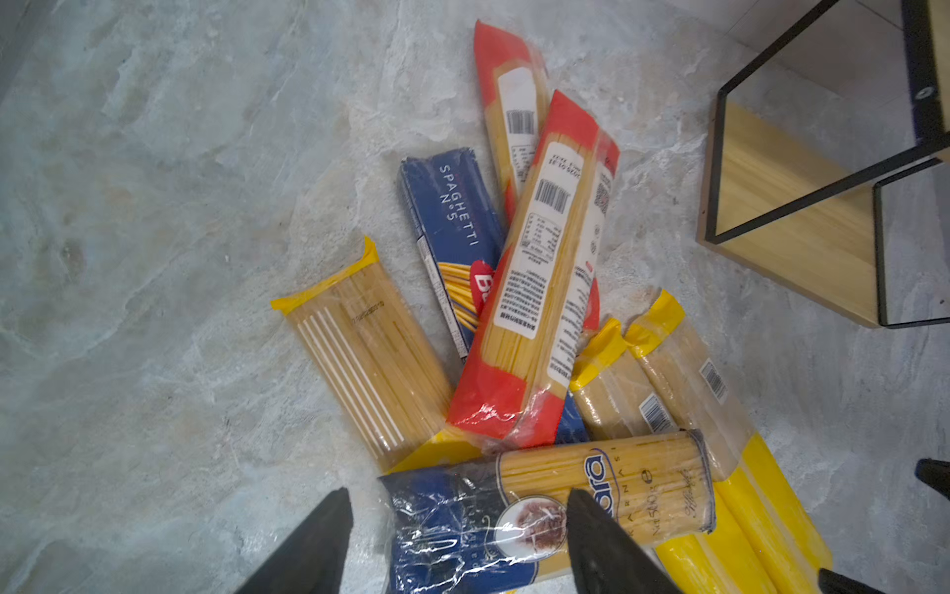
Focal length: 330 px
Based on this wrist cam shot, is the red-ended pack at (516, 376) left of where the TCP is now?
No.
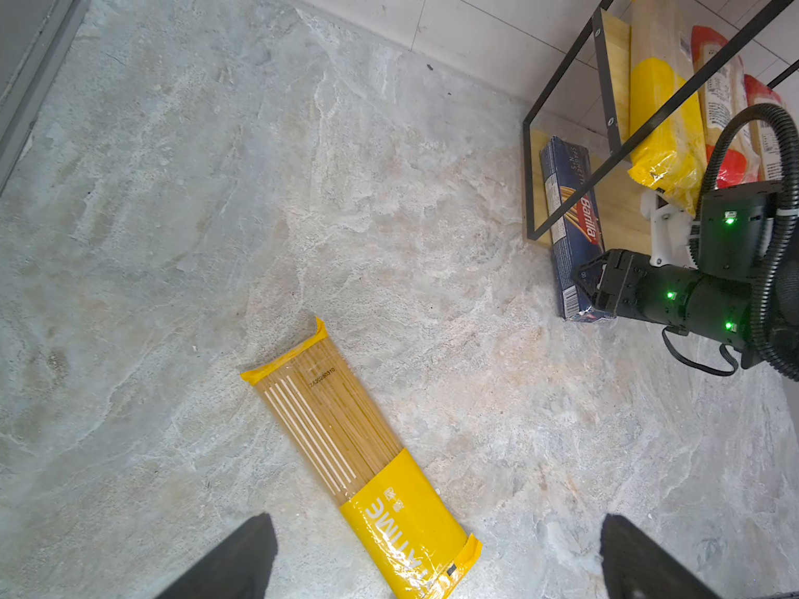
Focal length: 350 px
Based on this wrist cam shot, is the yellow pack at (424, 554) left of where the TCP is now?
Yes.
